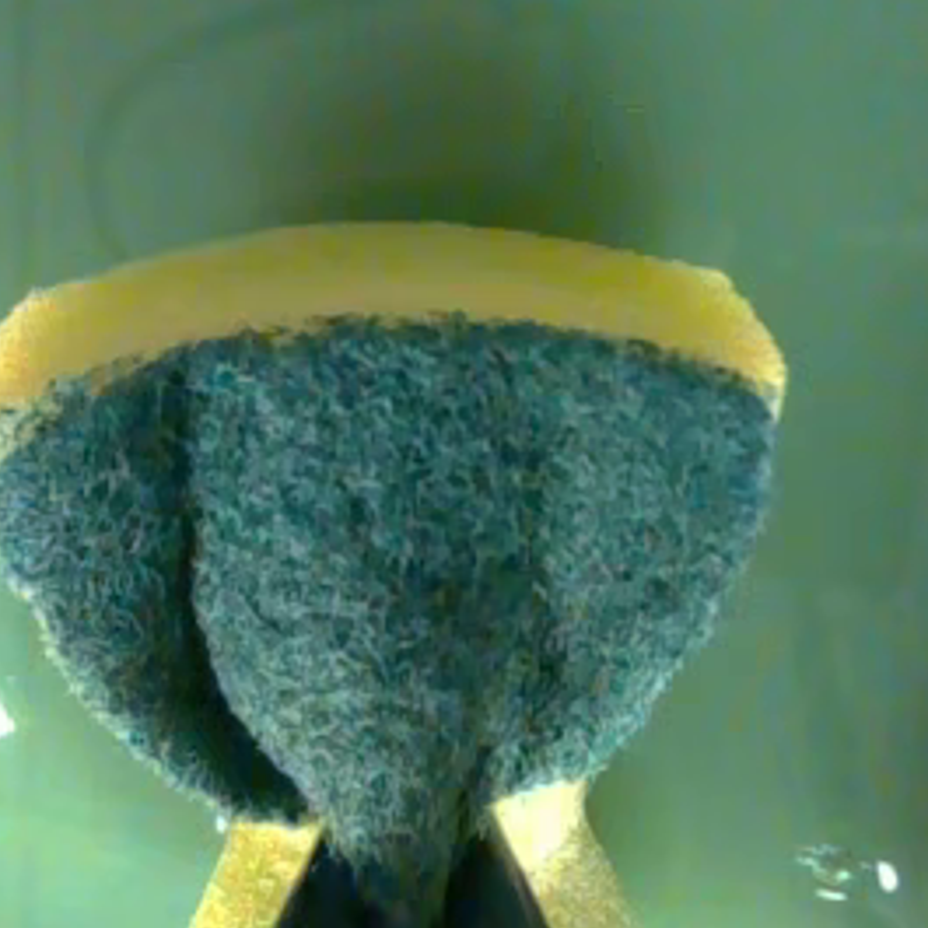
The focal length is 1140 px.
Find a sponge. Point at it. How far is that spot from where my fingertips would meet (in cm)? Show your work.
Where the fingertips would meet: at (411, 870), depth ≈ 9.5 cm
Sponge: at (362, 453), depth ≈ 8.4 cm
Ahead = object depth − fingertip depth = 8.4 − 9.5 = -1.1 cm
Right of the fingertips ≈ -0.4 cm
Down from the fingertips ≈ -3.5 cm
Straight-line distance = √(ahead² + right² + down²) = √((-1.1)² + (-0.4)² + (-3.5)²) = 3.7 cm
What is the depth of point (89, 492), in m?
0.086
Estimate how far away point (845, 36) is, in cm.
9.1
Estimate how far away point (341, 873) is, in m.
0.080
